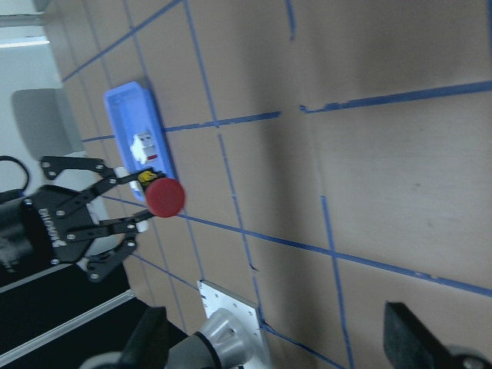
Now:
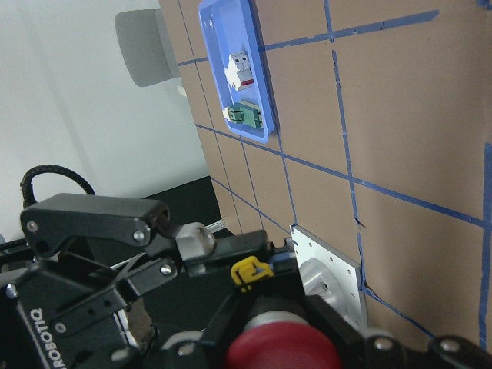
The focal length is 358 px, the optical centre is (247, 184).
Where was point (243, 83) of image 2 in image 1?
[148, 157]
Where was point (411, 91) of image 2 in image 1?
[273, 163]
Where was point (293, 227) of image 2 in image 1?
[201, 282]
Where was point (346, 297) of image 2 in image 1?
[250, 337]
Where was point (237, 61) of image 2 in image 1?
[142, 139]
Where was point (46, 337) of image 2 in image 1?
moved
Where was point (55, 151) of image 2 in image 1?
out of view
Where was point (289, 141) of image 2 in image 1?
[191, 205]
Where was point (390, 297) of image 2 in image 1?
[283, 329]
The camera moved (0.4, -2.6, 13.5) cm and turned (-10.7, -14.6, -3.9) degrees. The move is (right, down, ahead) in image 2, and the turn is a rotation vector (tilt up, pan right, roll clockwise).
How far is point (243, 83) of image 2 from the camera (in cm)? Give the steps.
In image 1: (148, 157)
Lens distortion: small
With the camera's turn undone = (148, 157) rotated by (10.7, 14.6, 3.9) degrees = (244, 86)
Parallax in y = 86 − 83 = 3 px, too small to triangulate
Depth ≈ 81.9 cm
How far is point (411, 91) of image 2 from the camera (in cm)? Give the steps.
In image 1: (273, 163)
Lens distortion: small
With the camera's turn undone = (273, 163) rotated by (10.7, 14.6, 3.9) degrees = (375, 96)
Parallax in x = 375 − 411 = -36 px
Pixels from centre = 375 − 247 = 128 px
Depth = (focal length × move right − pixels from centre × move ahead) ÷ parallax = (358 × 0.4 − 128 × 13.5) ÷ (-36) = (143.2 − 1728) ÷ (-36) = -1584.8 ÷ (-36) = 44.0 cm
